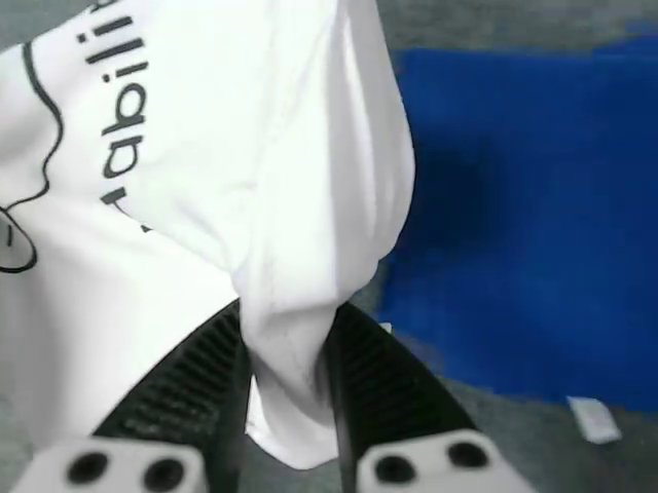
The spot at pixel (572,226) or the spot at pixel (459,440), farther from camera?
Answer: spot at pixel (572,226)
What's the 3D distance the spot at pixel (451,265) to the spot at pixel (309,341) in millimetres? No need to be exact. Just the number.
Answer: 124
From this vantage point, how far off is the spot at pixel (547,205) in millimetres? No need to be exact. Just the number.
Answer: 205
